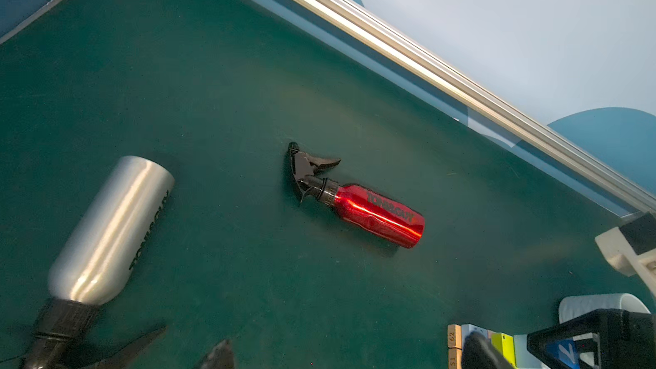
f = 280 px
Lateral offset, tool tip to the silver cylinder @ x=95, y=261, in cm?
18 left
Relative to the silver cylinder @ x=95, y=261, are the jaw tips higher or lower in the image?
lower
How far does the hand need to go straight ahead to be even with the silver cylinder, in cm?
10
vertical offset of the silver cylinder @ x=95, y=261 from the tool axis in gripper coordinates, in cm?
5 down
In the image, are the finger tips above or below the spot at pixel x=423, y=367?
above
